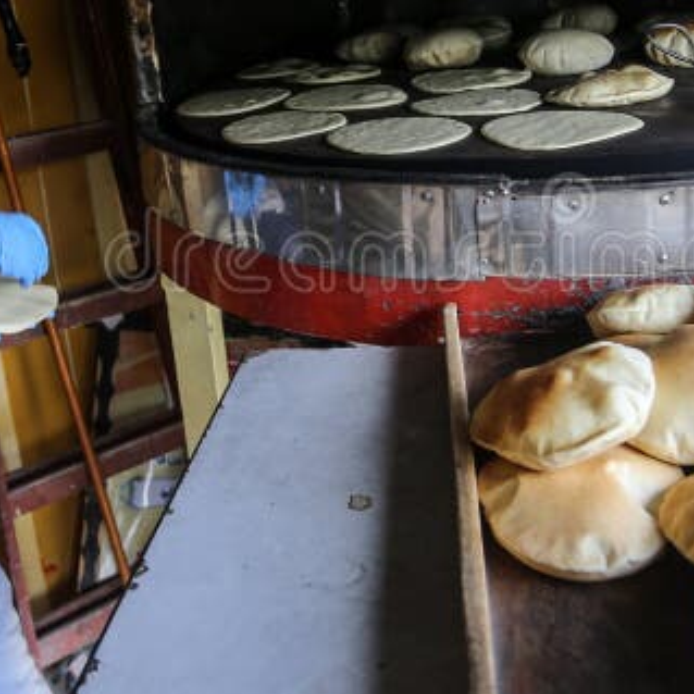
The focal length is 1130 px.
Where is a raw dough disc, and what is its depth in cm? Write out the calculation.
Location: (558, 129)
Opposite edges: (481, 133), (642, 122)
Apparent size = √((642 − 481)² + (133 − 122)²) = 161 px
True size ≈ 19.4 cm
Depth = focal length × true size ÷ apparent size = 1130 × 19.4 ÷ 161 = 136.2 cm
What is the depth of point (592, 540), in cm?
78.2
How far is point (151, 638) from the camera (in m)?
0.818
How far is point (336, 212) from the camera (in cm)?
129.4
